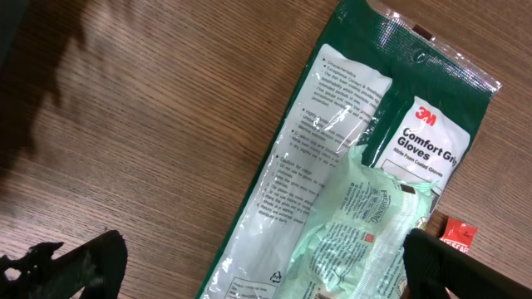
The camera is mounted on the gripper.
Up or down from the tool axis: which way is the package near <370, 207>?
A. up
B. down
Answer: B.
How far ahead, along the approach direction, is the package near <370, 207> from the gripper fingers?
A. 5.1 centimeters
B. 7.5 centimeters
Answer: A.
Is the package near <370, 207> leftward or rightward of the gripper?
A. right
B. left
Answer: A.
